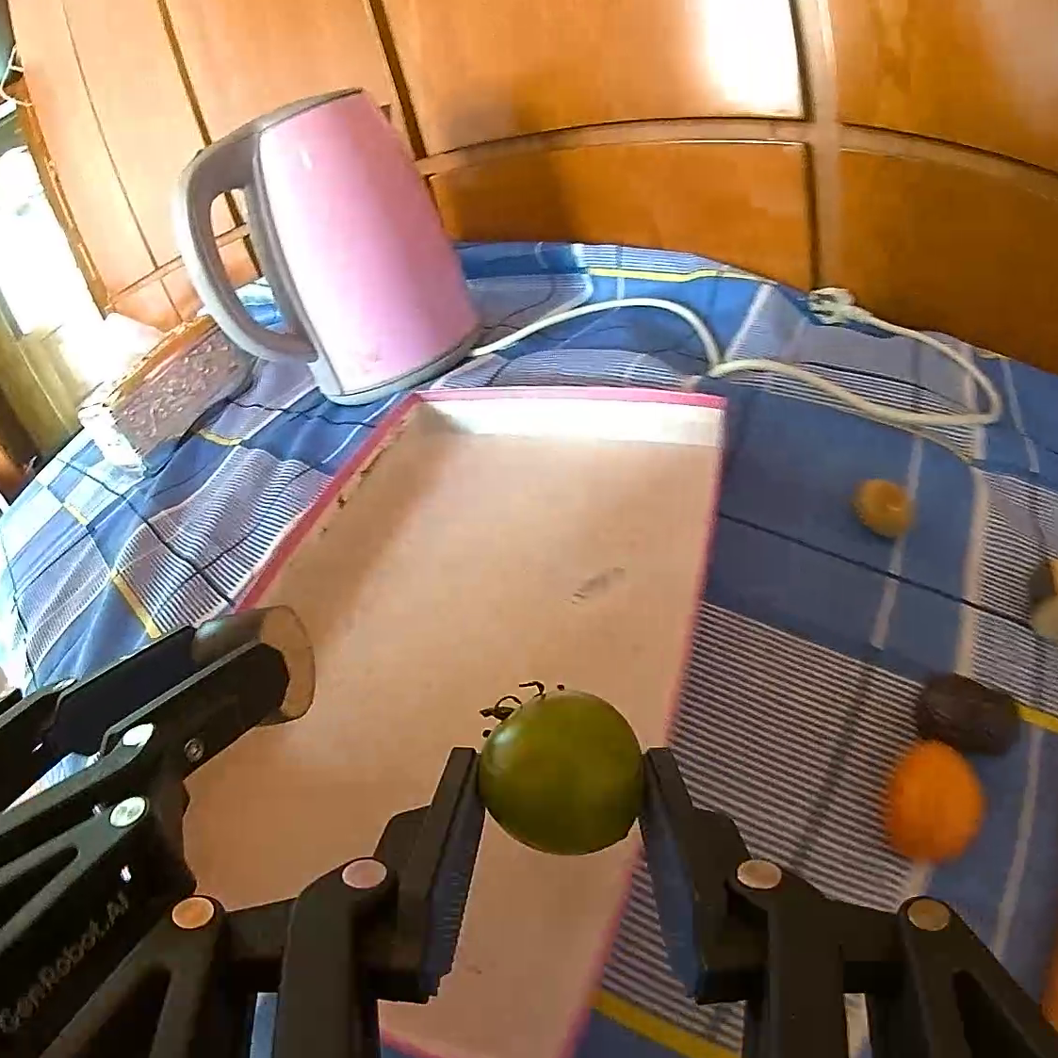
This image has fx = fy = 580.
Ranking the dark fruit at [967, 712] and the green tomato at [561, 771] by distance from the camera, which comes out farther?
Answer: the dark fruit
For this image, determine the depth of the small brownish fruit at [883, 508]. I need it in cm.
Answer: 22.9 cm
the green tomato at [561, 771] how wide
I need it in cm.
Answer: 3.3 cm
